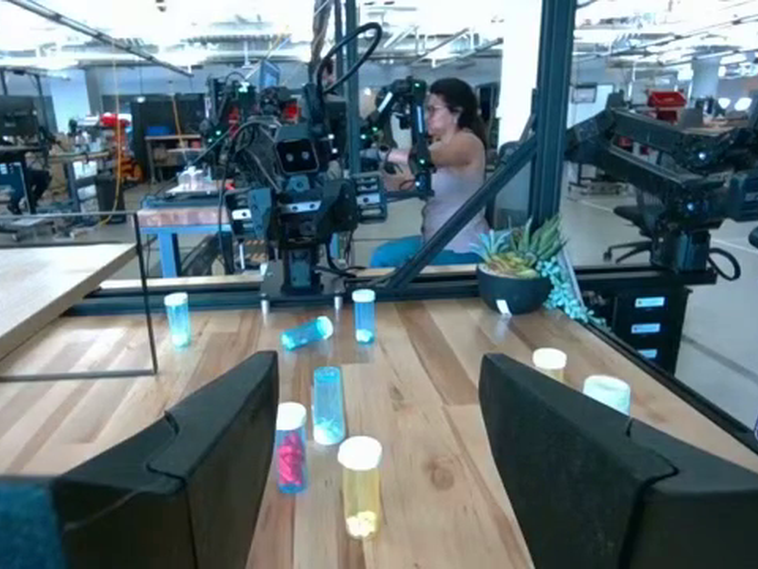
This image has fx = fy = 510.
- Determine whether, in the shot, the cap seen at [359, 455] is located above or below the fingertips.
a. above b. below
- b.
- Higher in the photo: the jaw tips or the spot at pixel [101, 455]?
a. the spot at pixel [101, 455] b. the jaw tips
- b.
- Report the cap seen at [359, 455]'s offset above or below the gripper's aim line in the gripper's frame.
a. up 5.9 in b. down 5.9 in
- b.
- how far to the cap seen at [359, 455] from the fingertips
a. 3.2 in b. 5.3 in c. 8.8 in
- c.
